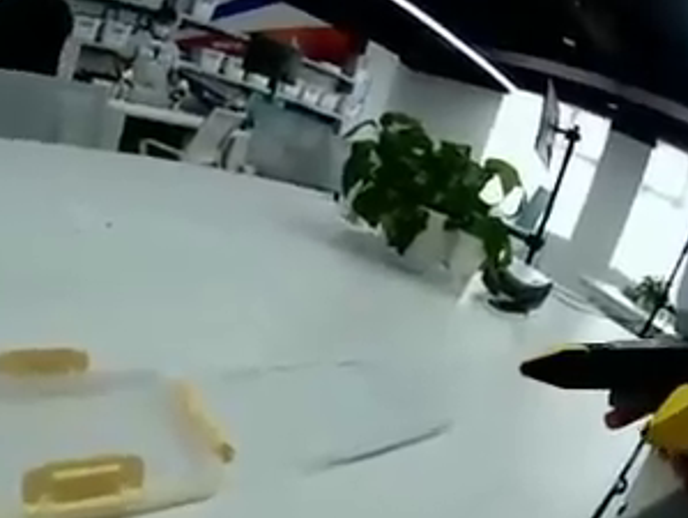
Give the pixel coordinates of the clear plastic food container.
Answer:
(47,443)

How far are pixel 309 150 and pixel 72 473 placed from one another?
10.133ft

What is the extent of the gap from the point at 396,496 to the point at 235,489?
0.372 feet

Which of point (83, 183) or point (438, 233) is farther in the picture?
point (438, 233)

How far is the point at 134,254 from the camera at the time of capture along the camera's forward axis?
51.7 centimetres

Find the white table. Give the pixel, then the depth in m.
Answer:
[228,263], 0.604 m

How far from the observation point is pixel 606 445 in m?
0.526

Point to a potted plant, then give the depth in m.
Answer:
(429, 185), 0.884 m

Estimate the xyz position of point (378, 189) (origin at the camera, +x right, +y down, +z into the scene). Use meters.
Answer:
(0.068, -0.133, 0.937)

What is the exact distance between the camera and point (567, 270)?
538.5cm

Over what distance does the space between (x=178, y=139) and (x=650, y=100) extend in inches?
187.10

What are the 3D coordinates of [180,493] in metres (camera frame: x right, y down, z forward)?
(-0.084, 0.124, 0.226)

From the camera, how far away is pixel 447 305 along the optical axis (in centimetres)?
81.8

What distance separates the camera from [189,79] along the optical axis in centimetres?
504.3

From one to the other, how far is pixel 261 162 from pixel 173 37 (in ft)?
10.792

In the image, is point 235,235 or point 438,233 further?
point 438,233

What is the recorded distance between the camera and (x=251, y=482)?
0.259 m

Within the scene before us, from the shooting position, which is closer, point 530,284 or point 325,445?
point 325,445

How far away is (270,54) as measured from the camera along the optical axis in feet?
14.111

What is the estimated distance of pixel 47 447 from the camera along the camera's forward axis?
211 mm
